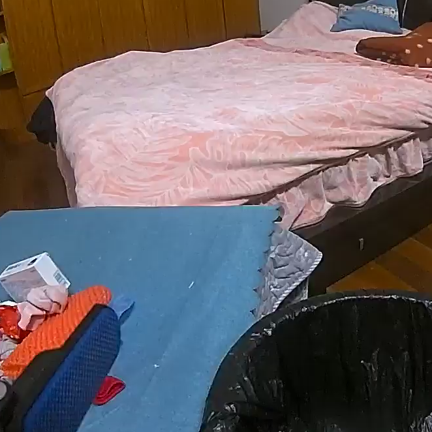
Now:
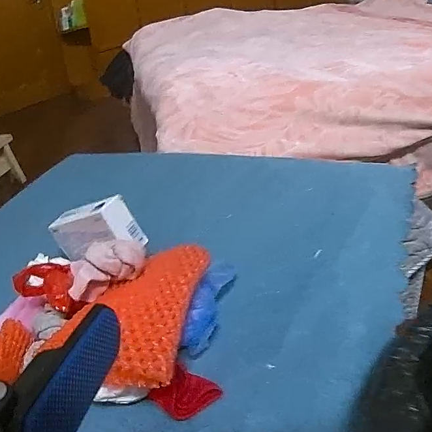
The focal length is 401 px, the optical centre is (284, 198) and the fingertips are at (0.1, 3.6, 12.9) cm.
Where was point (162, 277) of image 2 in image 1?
[79, 309]
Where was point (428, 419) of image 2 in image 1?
[251, 395]
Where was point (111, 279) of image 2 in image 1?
[46, 313]
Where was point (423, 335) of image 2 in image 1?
[253, 338]
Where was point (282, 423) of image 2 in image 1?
[165, 403]
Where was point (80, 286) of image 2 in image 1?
[25, 320]
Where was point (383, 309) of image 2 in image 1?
[238, 322]
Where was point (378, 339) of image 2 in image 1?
[231, 342]
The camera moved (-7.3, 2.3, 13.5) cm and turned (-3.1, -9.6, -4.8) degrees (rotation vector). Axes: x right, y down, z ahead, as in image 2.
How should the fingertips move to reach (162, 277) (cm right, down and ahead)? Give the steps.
Match in image 1: (79, 309)
Lens distortion: too large to triangulate
Estimated depth ~ 28.9 cm
Right of the camera ~ -9.2 cm
Down from the camera ~ 5.9 cm
Offset = (right, down, depth) - fingertips = (-9.2, 5.9, 28.9) - (0.1, 3.6, 12.9) = (-9.3, 2.3, 16.0) cm
Between the fingers? no
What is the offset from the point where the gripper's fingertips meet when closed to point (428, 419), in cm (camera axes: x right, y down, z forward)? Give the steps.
Match in image 1: (251, 395)
Lens distortion: too large to triangulate
Estimated depth ~ 20.2 cm
Right of the camera ~ 8.6 cm
Down from the camera ~ 13.3 cm
Offset = (right, down, depth) - fingertips = (8.6, 13.3, 20.2) - (0.1, 3.6, 12.9) = (8.5, 9.7, 7.3) cm
Between the fingers? no
